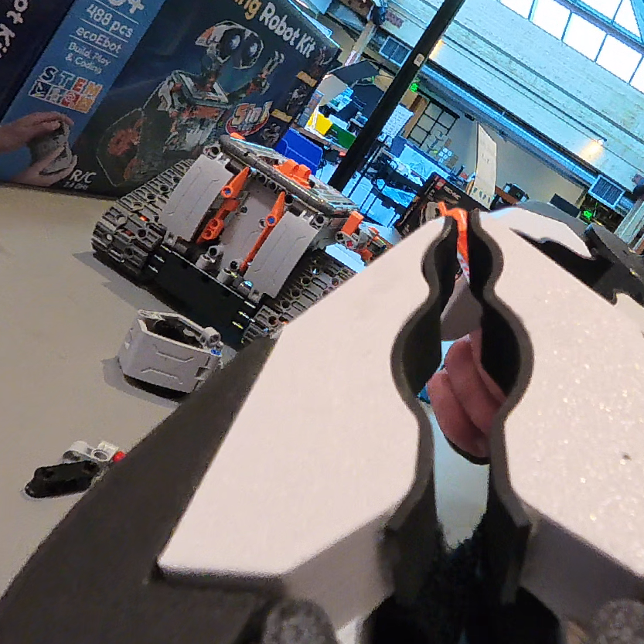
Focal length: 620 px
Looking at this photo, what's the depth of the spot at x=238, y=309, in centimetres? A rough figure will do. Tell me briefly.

I'd say 42 cm.

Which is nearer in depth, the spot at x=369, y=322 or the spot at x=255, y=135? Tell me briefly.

The spot at x=369, y=322 is in front.

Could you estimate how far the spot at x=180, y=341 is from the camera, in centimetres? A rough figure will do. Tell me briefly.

I'd estimate 35 cm.

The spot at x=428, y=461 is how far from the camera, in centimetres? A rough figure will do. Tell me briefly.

The camera is 8 cm from the spot at x=428, y=461.

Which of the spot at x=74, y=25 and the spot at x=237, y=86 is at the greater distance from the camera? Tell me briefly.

That would be the spot at x=237, y=86.

